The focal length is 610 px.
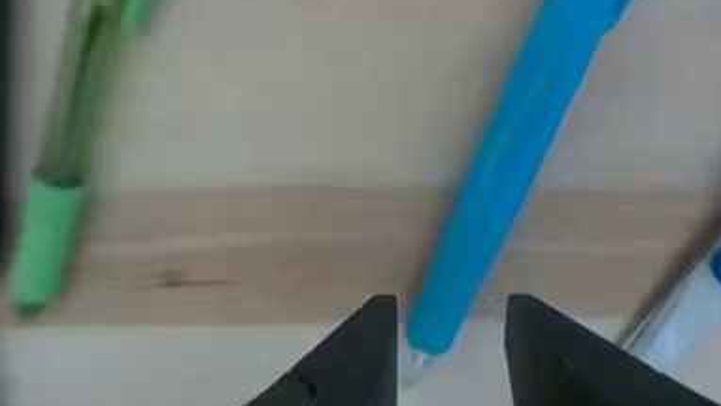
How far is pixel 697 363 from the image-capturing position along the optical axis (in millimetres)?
158

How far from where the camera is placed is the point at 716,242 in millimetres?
141

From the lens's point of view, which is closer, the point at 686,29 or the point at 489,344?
the point at 686,29

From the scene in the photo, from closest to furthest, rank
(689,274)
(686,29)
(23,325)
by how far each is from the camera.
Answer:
(686,29) < (689,274) < (23,325)

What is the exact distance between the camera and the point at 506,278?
0.499 feet

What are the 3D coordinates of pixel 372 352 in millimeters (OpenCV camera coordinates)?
(2, 20, 81)

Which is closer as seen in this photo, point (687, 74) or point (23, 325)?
point (687, 74)

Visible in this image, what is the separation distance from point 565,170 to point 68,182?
0.376ft

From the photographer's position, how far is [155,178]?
0.149 m

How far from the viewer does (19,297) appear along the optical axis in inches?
6.18

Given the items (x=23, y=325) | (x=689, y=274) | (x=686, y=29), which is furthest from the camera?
(x=23, y=325)

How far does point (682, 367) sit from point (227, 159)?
130 mm

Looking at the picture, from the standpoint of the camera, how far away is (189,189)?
0.489 feet

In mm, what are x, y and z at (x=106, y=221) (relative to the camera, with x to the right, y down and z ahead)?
(-62, 5, 154)

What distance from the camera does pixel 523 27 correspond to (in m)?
0.128

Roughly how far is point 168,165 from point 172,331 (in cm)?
4.7

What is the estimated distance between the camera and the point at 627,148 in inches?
5.37

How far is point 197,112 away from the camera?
0.141 meters

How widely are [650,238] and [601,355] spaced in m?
0.079

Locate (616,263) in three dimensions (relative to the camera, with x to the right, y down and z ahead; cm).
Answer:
(6.4, 1.5, 14.8)

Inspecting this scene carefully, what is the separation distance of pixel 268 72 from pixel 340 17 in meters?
0.020

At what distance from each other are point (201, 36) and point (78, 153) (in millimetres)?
40
